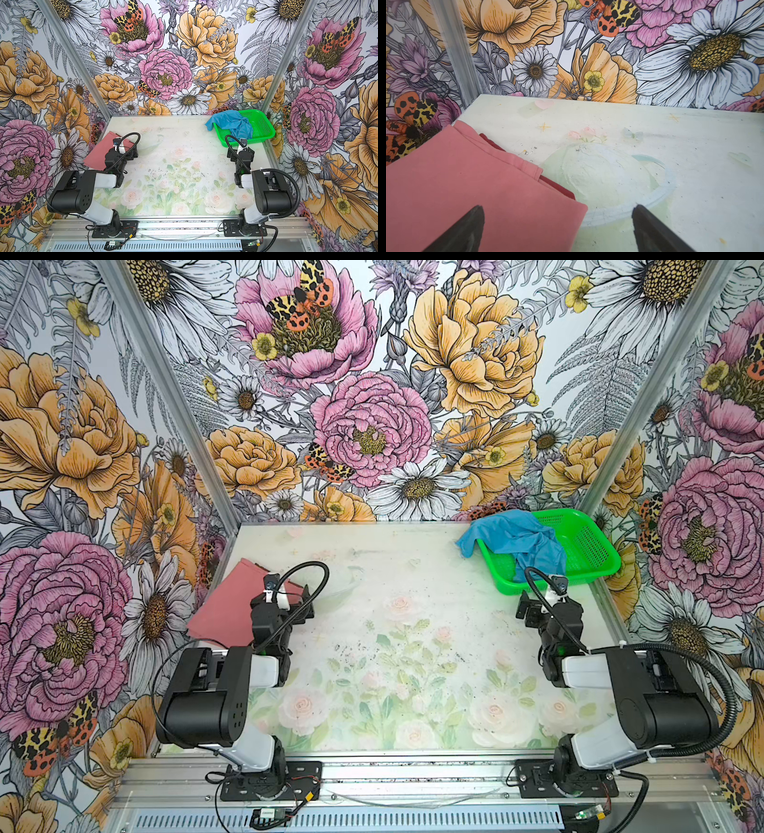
Verify: TCP axis passes within 0.05 metres of the folded pink t-shirt at <441, 197>. no
What's the approach-axis offset to the folded pink t-shirt at <441, 197> from the fingertips (m)? Leave out the unit. 0.052
